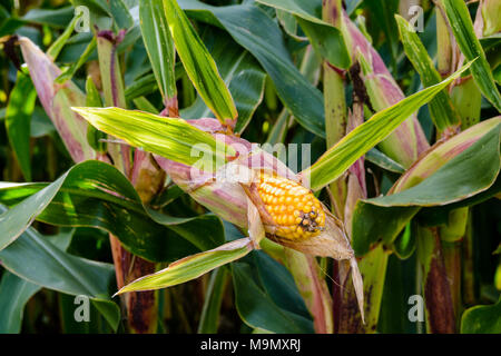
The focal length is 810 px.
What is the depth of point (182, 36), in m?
0.654
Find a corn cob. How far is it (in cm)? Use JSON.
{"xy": [291, 208], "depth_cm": 59.7}
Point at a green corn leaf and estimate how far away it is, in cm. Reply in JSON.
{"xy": [369, 136], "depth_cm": 62.8}
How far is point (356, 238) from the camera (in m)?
0.782
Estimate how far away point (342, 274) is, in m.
0.816
